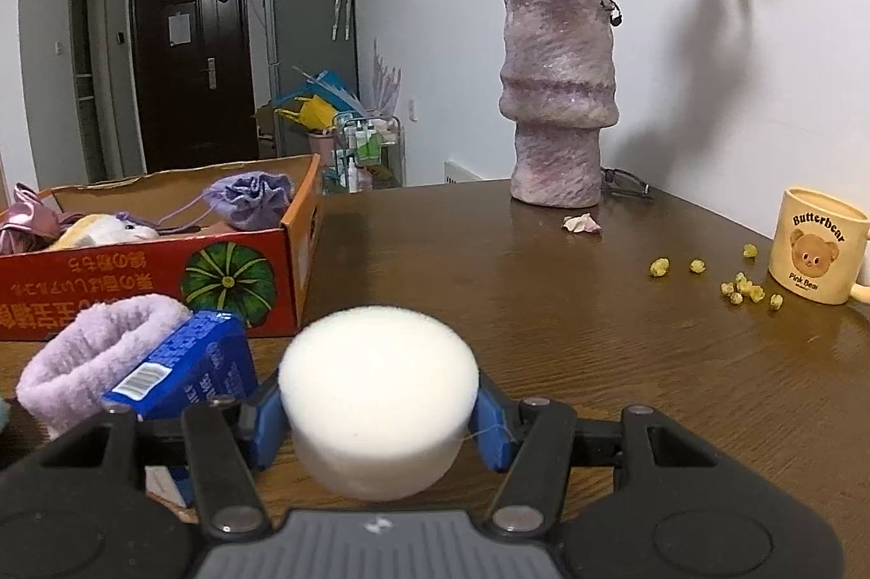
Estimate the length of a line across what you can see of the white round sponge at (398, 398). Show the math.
Real span ≈ 5.0 cm
Opposite edges: (289, 423), (478, 380)
Span in pixels = √((478 − 289)² + (423 − 380)²) = 194 px
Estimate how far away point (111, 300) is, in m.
0.268
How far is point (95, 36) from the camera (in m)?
3.136
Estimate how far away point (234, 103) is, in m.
4.348
